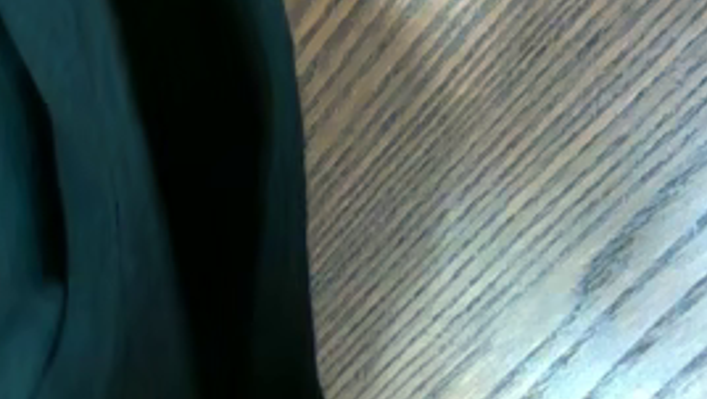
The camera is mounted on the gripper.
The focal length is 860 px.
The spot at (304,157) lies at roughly 7.4 in from the camera.
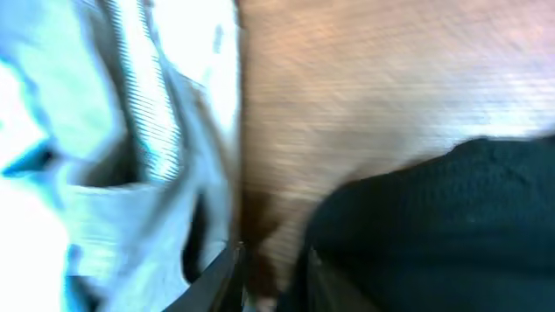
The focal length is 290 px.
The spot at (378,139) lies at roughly 5.7 in from the camera.
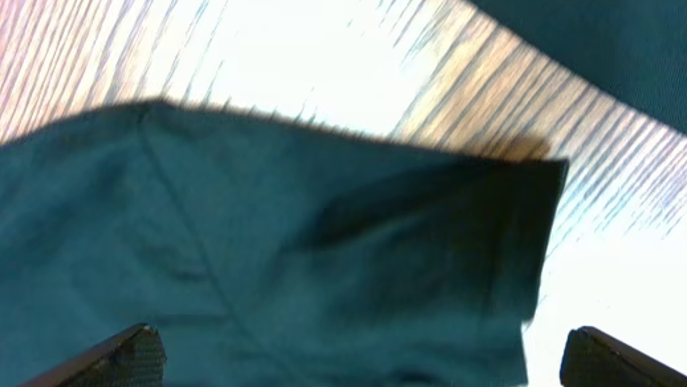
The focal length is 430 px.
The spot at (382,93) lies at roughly 7.2 in from the camera.
